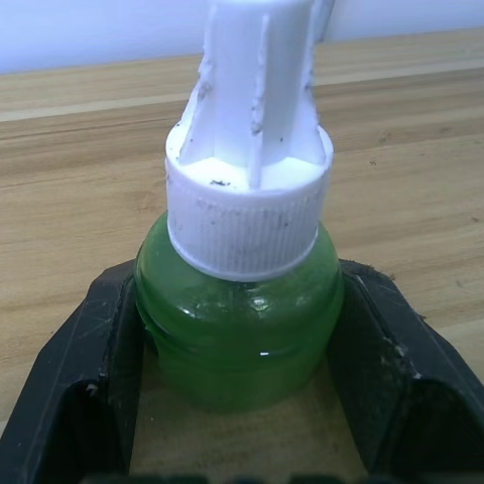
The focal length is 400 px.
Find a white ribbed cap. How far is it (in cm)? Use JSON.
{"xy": [249, 160], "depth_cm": 5.7}
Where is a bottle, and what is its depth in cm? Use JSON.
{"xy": [237, 276], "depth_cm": 6.2}
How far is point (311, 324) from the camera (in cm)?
6.8
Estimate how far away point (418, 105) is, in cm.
18.1
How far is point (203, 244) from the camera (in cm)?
6.0
